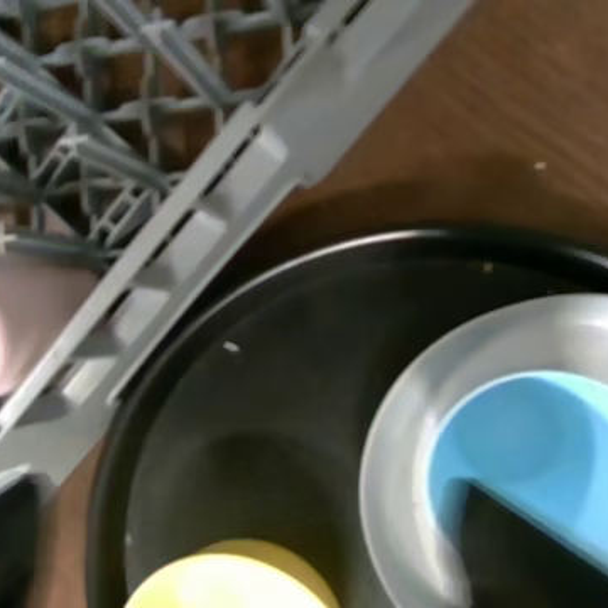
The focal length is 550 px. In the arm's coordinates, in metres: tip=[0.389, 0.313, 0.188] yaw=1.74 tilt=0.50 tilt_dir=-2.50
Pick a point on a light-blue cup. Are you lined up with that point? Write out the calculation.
Light-blue cup: pixel (605, 473)
Going straight down, the gripper lands at: (338, 376)
Offset right in the picture ≈ 0.098 m
Offset up in the picture ≈ -0.023 m
Picture right, in the arm's axes = (cos(yaw), sin(yaw)) = (cos(1.74), sin(1.74)) = (-0.168, 0.986)
Picture up, in the arm's axes = (-sin(yaw), cos(yaw)) = (-0.986, -0.168)
Move = offset right × picture right + offset up × picture up = 0.098 × (-0.168, 0.986) + (-0.023) × (-0.986, -0.168) = (0.006, 0.100) m
Target = tip + move = (0.389, 0.313) + (0.006, 0.100) = (0.395, 0.413) m
Length of the move = √(0.006² + 0.100²) = 0.100 m
Lined up (within 0.02 m)? 0.100 ≥ 0.02, so no
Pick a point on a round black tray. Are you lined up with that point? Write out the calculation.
Round black tray: pixel (228, 465)
Going straight down, the gripper lands at: (338, 376)
Offset right in the picture ≈ -0.059 m
Offset up in the picture ≈ -0.051 m
Picture right, in the arm's axes = (cos(yaw), sin(yaw)) = (cos(1.74), sin(1.74)) = (-0.168, 0.986)
Picture up, in the arm's axes = (-sin(yaw), cos(yaw)) = (-0.986, -0.168)
Move = offset right × picture right + offset up × picture up = -0.059 × (-0.168, 0.986) + (-0.051) × (-0.986, -0.168) = (0.060, -0.050) m
Target = tip + move = (0.389, 0.313) + (0.060, -0.050) = (0.449, 0.263) m
Length of the move = √(0.060² + (-0.050)²) = 0.078 m
Lined up (within 0.02 m)? 0.078 ≥ 0.02, so no
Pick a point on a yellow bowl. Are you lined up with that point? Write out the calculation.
Yellow bowl: pixel (244, 573)
Going straight down, the gripper lands at: (338, 376)
Offset right in the picture ≈ -0.039 m
Offset up in the picture ≈ -0.088 m
Picture right, in the arm's axes = (cos(yaw), sin(yaw)) = (cos(1.74), sin(1.74)) = (-0.168, 0.986)
Picture up, in the arm's axes = (-sin(yaw), cos(yaw)) = (-0.986, -0.168)
Move = offset right × picture right + offset up × picture up = -0.039 × (-0.168, 0.986) + (-0.088) × (-0.986, -0.168) = (0.093, -0.024) m
Target = tip + move = (0.389, 0.313) + (0.093, -0.024) = (0.482, 0.289) m
Length of the move = √(0.093² + (-0.024)²) = 0.096 m
Lined up (within 0.02 m)? 0.096 ≥ 0.02, so no
